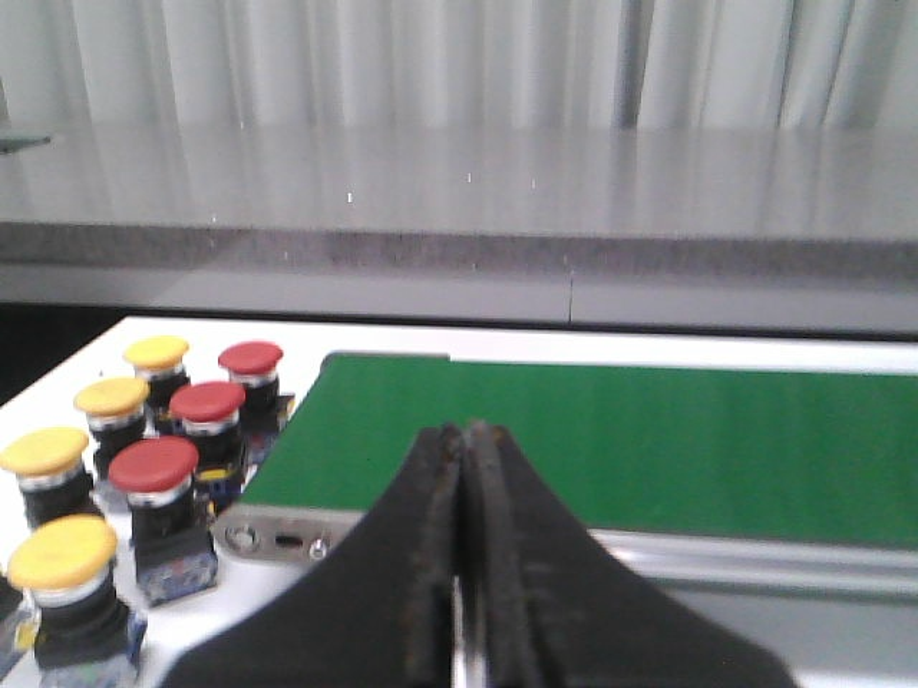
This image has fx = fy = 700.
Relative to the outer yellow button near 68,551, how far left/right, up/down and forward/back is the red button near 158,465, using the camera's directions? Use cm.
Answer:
1 to the right, 2 up and 5 forward
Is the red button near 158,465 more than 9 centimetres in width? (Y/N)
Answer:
N
